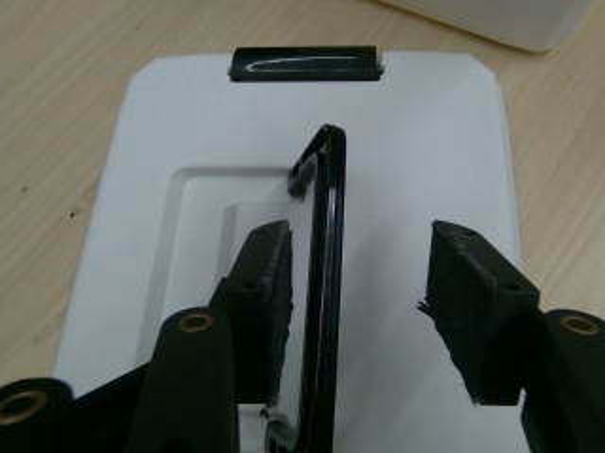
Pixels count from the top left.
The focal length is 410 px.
Between point (375, 416) and the black latch near (303, 63), the one closer to the camera is point (375, 416).
Between point (51, 399) and point (307, 180), the one closer to the camera is point (51, 399).
Between point (428, 119) and point (265, 255), the one closer to the camera is point (265, 255).
Between point (309, 435) and point (556, 148), the one closer to the camera is point (309, 435).
The vector from point (51, 399) to point (307, 180) has a length of 11 centimeters.
Point (309, 435) and the black latch near (303, 63) are 15 centimeters apart.
Between point (265, 255) and point (428, 119), the distance is 12 centimeters.
